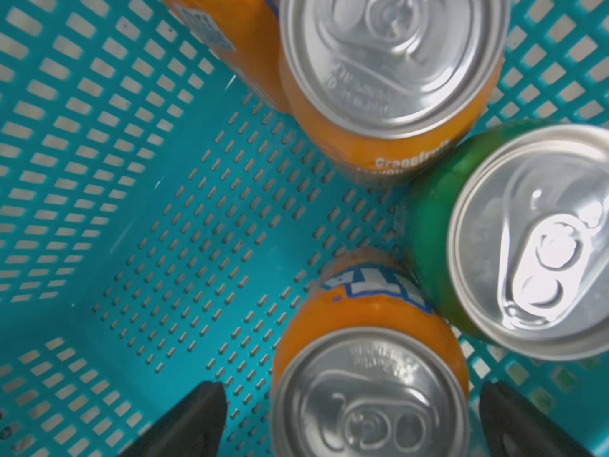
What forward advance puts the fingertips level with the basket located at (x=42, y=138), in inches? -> Roughly 2.9 in.
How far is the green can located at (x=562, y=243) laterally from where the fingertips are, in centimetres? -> 5.2 cm to the right to line up with the green can located at (x=562, y=243).
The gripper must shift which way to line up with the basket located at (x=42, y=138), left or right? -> Left, judging by the image.
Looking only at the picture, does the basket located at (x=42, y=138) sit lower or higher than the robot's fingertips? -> The basket located at (x=42, y=138) is higher in the picture.
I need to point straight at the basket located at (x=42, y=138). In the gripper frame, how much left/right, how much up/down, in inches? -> In gripper coordinates, pointing the fingers straight at the basket located at (x=42, y=138) calls for a shift of 5.5 in to the left and 2.5 in up.
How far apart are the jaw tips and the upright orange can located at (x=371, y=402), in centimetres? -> roughly 2.5 cm
